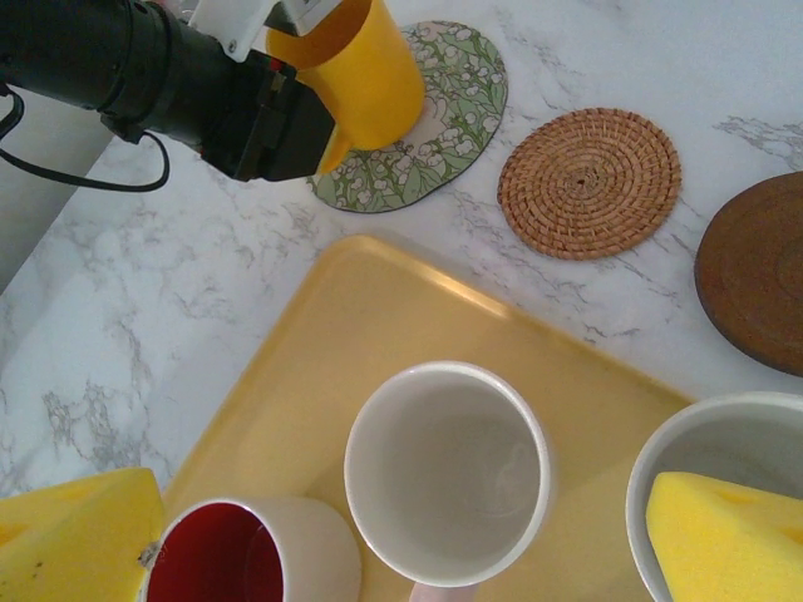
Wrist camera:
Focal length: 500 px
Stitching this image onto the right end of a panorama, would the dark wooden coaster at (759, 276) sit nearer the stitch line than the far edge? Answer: No
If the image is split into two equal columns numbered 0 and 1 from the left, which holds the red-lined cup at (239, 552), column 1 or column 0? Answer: Column 0
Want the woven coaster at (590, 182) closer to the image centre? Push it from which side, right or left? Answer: Right
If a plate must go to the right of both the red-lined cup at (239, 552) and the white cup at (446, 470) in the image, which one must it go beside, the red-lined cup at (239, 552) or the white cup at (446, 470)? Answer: The white cup
